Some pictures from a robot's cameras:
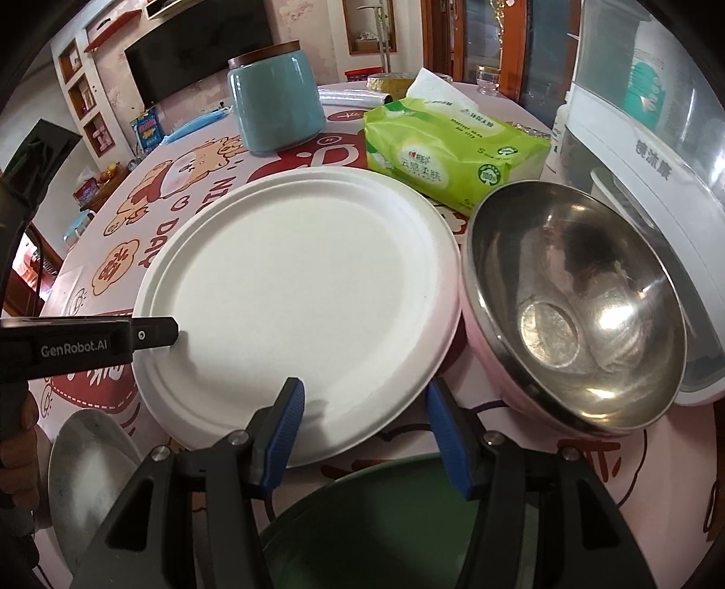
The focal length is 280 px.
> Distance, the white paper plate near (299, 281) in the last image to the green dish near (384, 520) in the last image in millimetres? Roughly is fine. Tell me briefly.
Estimated: 141 millimetres.
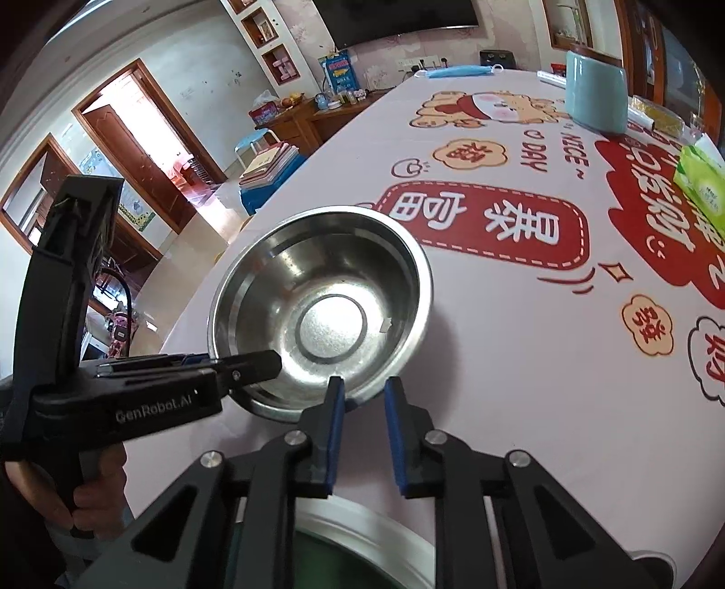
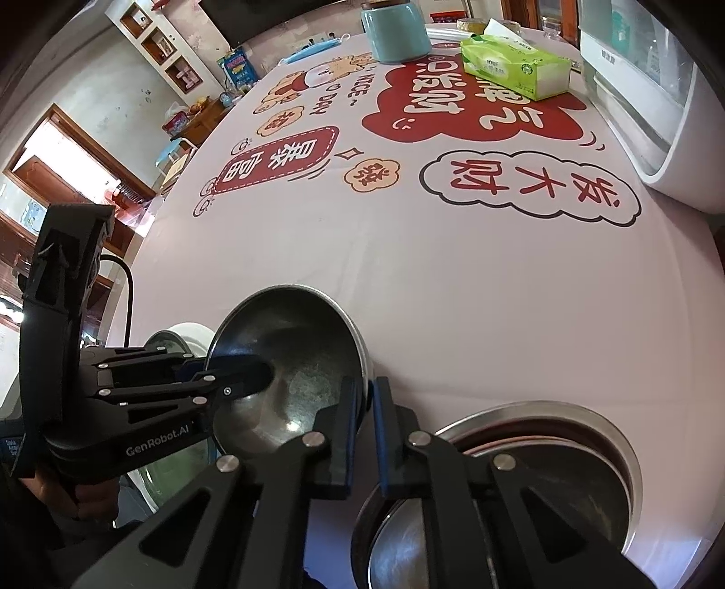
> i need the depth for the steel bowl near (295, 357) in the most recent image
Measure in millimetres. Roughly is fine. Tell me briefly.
Roughly 161 millimetres from the viewpoint.
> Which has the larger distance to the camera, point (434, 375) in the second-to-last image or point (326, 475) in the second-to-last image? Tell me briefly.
The farther one is point (434, 375) in the second-to-last image.
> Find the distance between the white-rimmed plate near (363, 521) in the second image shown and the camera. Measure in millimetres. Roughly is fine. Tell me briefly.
118 millimetres or so.
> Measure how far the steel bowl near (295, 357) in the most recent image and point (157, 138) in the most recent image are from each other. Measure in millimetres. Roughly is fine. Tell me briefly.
Just about 3991 millimetres.
